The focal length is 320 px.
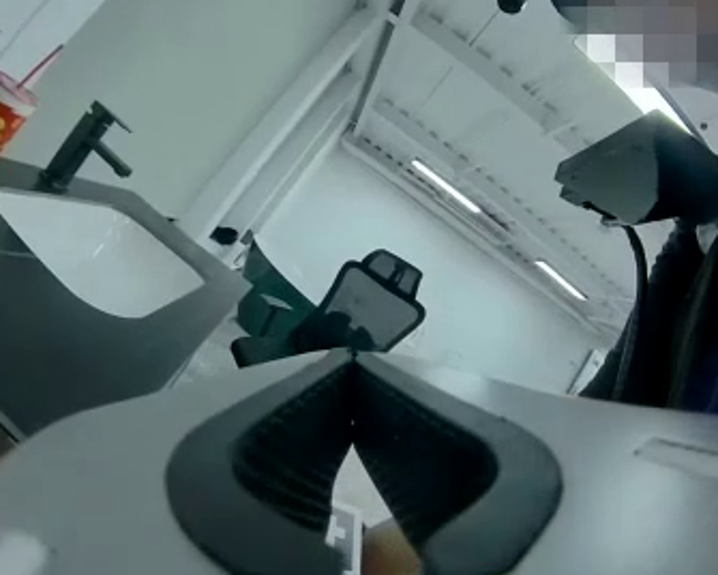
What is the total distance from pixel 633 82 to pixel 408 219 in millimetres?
3788

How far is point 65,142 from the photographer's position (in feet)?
1.385

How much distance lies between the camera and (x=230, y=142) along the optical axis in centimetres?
163.9

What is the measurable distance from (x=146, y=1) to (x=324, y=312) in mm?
1454

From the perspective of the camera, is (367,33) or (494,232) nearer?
(367,33)

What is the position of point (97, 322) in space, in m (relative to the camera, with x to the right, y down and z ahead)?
(-0.282, 0.054, 0.304)

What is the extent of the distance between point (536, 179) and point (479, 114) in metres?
0.999

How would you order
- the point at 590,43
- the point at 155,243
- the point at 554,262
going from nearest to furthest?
the point at 155,243 < the point at 590,43 < the point at 554,262

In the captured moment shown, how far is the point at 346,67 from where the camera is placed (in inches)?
105.01

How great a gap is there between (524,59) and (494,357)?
4443 millimetres

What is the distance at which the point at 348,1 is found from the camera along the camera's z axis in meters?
1.490

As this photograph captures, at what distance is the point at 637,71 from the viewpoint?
102.8 centimetres

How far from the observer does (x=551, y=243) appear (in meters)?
3.966

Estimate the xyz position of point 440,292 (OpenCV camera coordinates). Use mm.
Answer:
(1248, 107, 5004)

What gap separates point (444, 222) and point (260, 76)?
395.3 cm

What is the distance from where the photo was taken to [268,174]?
2.730m

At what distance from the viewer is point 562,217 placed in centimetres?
346.3

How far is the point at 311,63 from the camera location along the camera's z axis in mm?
1733

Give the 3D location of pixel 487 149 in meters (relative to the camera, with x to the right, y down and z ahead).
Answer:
(1.415, -1.431, 3.134)

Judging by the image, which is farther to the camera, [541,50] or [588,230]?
[588,230]

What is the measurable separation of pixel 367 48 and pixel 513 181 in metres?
2.254

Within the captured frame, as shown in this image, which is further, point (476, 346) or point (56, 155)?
point (476, 346)

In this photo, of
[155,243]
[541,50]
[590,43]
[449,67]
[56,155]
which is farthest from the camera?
[449,67]
